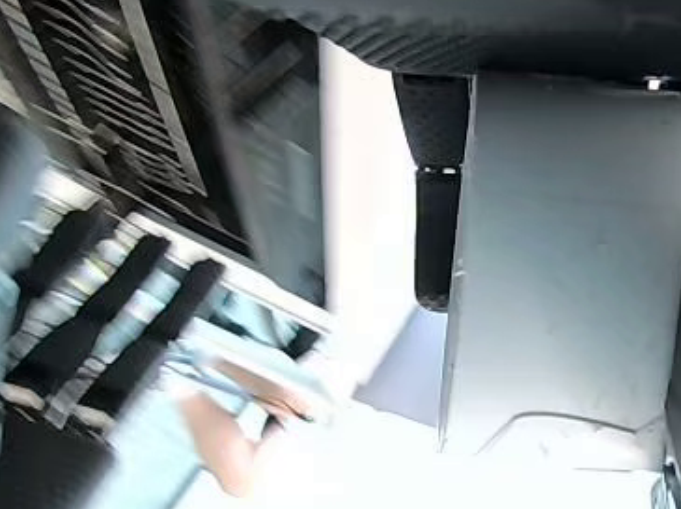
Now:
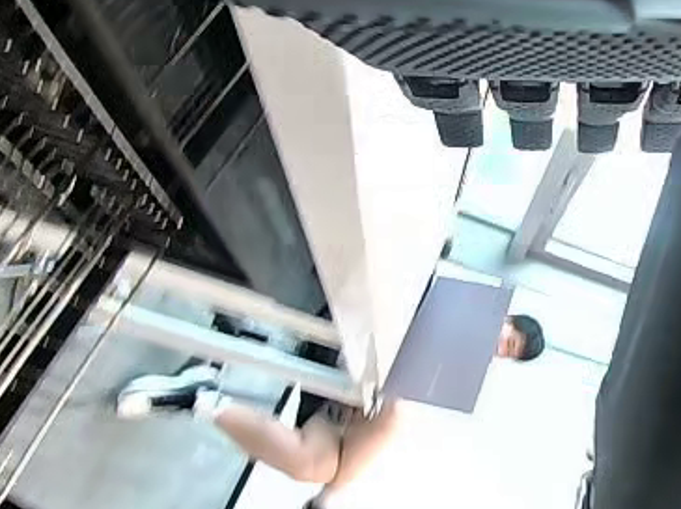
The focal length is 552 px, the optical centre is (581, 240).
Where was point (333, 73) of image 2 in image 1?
hidden
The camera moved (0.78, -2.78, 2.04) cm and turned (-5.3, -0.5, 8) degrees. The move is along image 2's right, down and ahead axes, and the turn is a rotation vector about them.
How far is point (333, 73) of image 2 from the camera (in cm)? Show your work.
Match in image 1: hidden, so can't triangulate
Depth ≈ 22.0 cm
